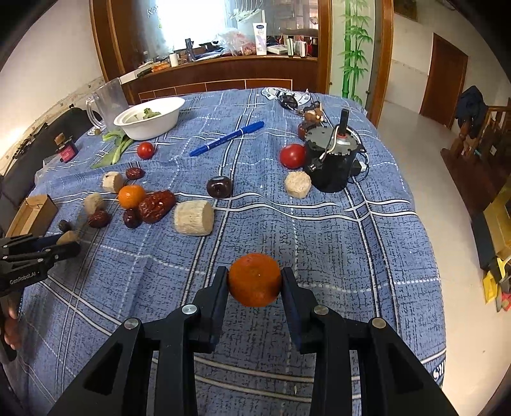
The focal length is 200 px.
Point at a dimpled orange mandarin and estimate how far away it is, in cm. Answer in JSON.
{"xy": [255, 279], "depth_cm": 10.3}
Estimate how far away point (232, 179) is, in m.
0.216
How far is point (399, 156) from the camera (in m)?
1.543
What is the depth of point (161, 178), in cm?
24.2
